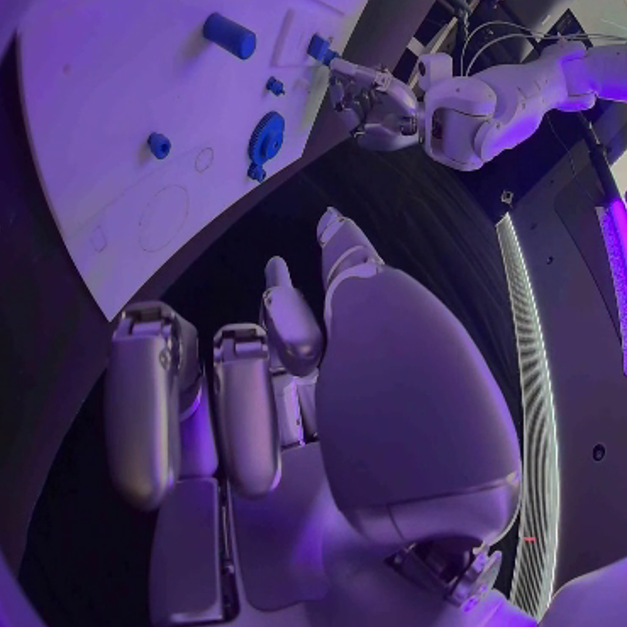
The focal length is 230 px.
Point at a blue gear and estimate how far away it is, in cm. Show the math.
Location: (268, 136)
Endpoints: (249, 174), (278, 115)
Size in pixels = sqrt((278 - 249)^2 + (174 - 115)^2) = 66 px
Actual size: about 7.5 cm
Distance = focal length * actual size / size in pixels = 230 * 7.5 / 66 = 26.1 cm
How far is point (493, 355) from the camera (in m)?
1.239
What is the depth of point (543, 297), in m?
1.341
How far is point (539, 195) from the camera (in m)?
1.892
